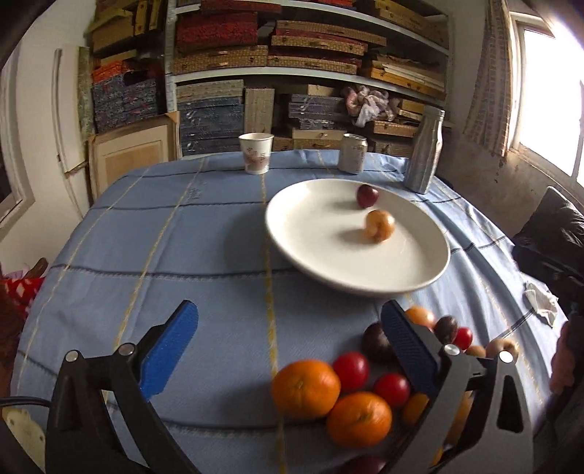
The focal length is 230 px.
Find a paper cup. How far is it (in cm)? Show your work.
Position in the image: (256, 152)
Endpoints: (242, 153), (271, 153)
Apparent span = 271 - 242 = 29 px
Physical span ≈ 6.1 cm
Depth = focal length × physical span / apparent span = 230 × 6.1 / 29 = 48.4 cm
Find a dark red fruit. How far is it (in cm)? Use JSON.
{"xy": [367, 196], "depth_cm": 35.1}
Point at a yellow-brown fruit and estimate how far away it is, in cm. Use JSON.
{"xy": [380, 226], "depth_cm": 27.9}
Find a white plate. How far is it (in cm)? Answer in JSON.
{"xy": [310, 233], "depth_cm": 29.8}
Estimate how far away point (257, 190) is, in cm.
41.2
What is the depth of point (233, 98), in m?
1.061
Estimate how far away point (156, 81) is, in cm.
90.8
